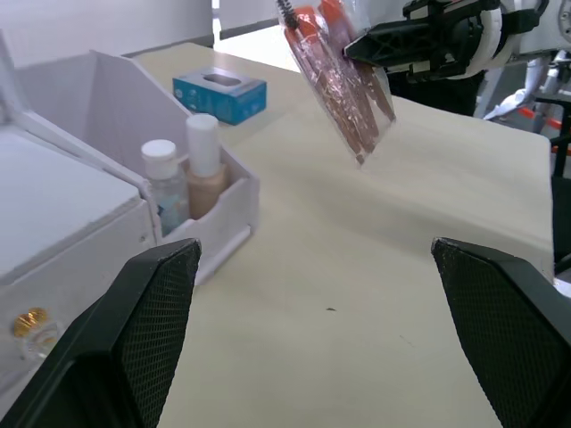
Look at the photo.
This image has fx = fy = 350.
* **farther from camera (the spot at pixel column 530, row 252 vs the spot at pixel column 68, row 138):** spot at pixel column 530, row 252
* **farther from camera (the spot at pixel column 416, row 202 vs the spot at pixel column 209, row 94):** spot at pixel column 209, row 94
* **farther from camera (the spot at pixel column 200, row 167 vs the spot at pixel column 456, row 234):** spot at pixel column 456, row 234
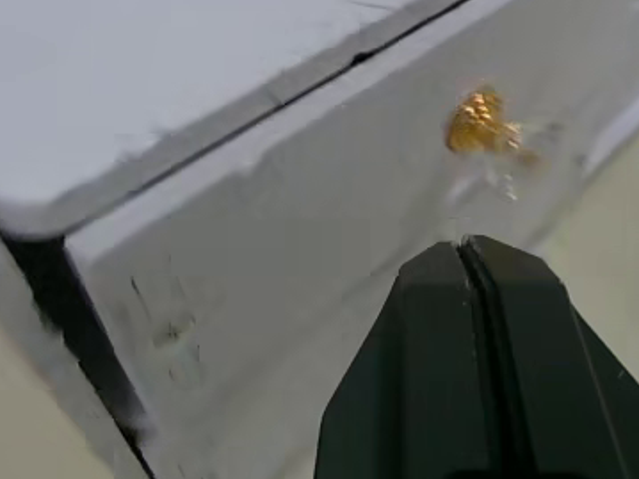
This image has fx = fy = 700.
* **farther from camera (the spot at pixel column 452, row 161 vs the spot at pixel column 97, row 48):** spot at pixel column 452, row 161
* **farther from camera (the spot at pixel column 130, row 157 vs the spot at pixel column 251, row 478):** spot at pixel column 251, row 478
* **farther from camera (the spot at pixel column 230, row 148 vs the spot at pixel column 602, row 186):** spot at pixel column 602, row 186
